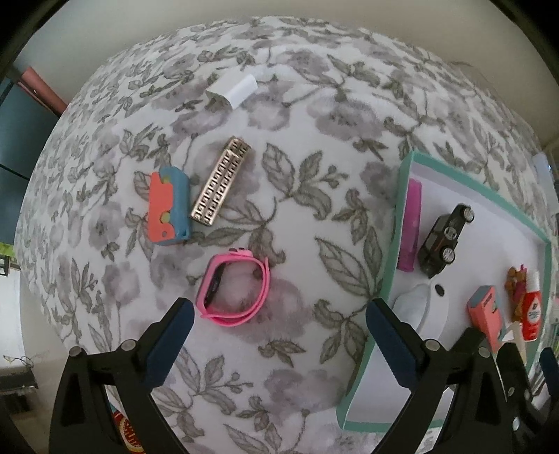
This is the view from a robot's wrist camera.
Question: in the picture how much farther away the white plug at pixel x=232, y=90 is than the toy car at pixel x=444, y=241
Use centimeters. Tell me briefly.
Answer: Close to 5.2cm.

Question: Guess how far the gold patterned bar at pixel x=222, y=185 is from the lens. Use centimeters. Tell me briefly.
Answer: It's 17.2cm away.

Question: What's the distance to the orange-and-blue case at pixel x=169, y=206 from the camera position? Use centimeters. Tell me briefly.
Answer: The orange-and-blue case at pixel x=169, y=206 sits about 16.8cm away.

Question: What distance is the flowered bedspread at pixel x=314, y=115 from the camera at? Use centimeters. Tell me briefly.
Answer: The camera is 19.1cm from the flowered bedspread at pixel x=314, y=115.

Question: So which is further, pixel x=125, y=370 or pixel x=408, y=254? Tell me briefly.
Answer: Pixel x=408, y=254 sits farther back.

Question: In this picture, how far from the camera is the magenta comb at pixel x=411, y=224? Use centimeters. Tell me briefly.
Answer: 15.3cm.

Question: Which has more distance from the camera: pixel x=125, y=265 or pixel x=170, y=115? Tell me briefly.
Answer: Pixel x=170, y=115 is deeper.

